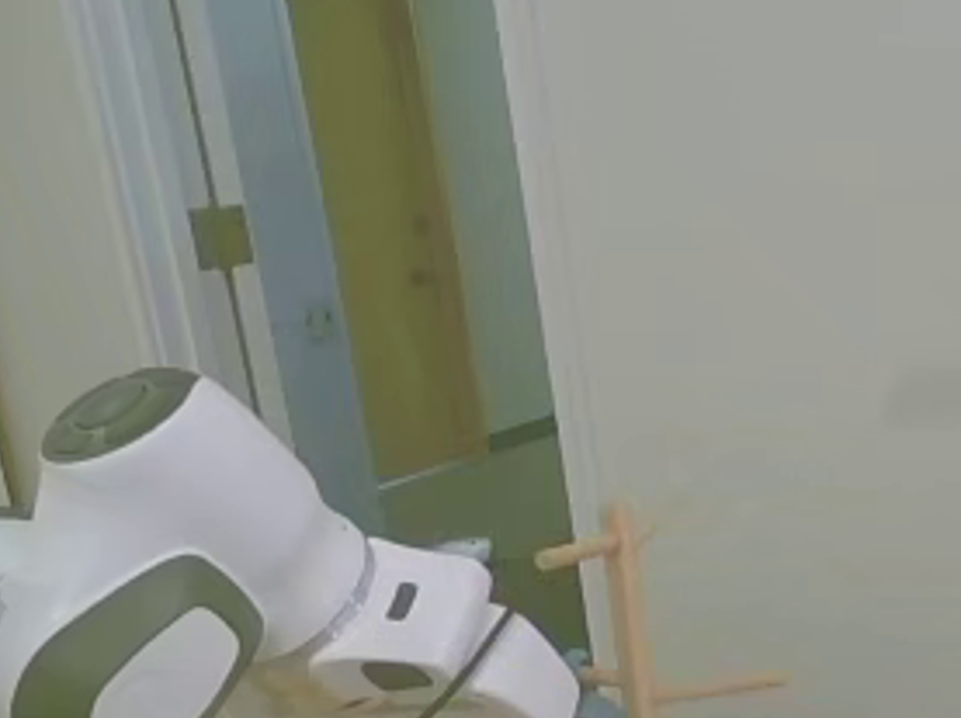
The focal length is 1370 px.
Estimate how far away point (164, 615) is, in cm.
55.8
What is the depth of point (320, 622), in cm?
63.2
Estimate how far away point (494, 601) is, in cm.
67.2
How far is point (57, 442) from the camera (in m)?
0.569
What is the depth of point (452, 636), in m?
0.636
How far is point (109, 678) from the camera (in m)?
0.546
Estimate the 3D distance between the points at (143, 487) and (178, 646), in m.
0.067
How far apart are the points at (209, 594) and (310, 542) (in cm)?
6.2
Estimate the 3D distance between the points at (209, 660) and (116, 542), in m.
0.062
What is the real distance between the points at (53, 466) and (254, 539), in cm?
8.6
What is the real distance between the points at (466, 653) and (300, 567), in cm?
8.7
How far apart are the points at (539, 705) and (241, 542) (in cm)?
16.6
